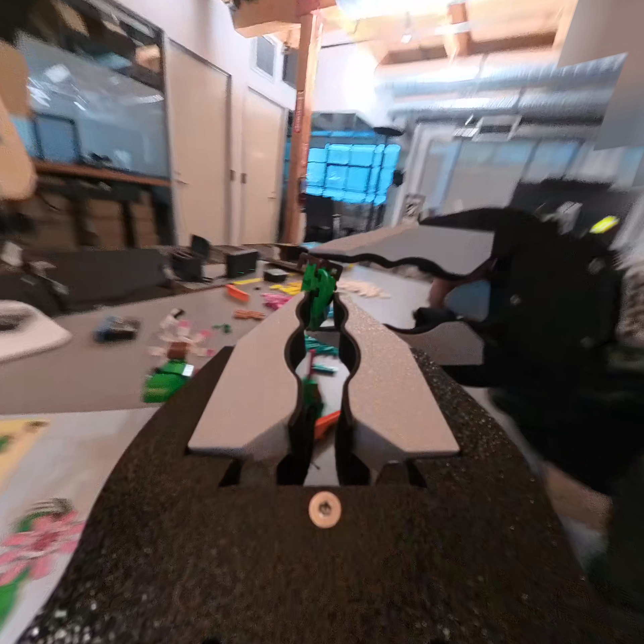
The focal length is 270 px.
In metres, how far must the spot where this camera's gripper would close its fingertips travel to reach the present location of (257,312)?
0.355

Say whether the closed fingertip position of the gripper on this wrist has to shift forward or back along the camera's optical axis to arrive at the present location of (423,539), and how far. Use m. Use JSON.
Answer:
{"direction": "back", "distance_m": 0.106}

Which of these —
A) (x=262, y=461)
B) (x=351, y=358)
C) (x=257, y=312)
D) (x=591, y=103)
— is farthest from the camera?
(x=591, y=103)

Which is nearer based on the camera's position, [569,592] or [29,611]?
[569,592]

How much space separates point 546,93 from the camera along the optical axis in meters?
3.910

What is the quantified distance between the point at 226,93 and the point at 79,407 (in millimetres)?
5117

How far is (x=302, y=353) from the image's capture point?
10.7 centimetres

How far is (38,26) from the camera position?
2.421 metres

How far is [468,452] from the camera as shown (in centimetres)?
6.3

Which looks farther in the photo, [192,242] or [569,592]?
[192,242]

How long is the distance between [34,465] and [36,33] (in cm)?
422.3

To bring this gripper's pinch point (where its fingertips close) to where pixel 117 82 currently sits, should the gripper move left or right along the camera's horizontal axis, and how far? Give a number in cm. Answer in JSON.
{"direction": "left", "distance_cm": 224.6}

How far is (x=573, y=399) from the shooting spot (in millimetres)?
190

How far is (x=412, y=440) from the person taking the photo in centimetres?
6.6

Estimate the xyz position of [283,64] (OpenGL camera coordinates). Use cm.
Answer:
(-62.9, 421.6, -442.5)

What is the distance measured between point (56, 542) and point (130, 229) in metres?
2.121

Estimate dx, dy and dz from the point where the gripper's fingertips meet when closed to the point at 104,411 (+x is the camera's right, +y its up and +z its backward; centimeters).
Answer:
(-19.2, -9.5, -8.7)

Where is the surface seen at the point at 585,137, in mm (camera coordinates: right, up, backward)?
(4496, 3155, -4617)

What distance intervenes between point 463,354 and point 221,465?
137mm

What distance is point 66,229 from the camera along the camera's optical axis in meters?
3.081

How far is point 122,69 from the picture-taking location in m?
2.967

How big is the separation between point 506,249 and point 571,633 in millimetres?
150

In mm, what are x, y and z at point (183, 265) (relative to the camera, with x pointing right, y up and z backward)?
(-301, 123, -587)

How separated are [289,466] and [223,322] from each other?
0.289 metres

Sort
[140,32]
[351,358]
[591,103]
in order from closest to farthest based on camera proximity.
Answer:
[351,358] < [140,32] < [591,103]

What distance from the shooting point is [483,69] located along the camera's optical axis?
369.9 cm

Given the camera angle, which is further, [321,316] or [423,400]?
[321,316]
